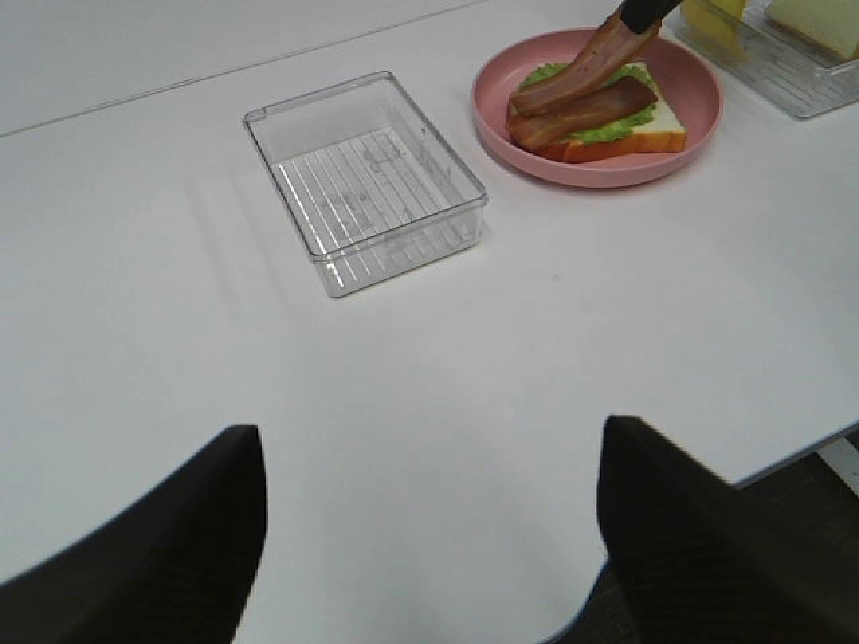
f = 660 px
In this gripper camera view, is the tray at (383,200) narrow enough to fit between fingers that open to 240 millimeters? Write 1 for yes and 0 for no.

1

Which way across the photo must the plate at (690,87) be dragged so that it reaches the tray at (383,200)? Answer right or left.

left

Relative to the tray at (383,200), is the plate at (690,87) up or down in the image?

up

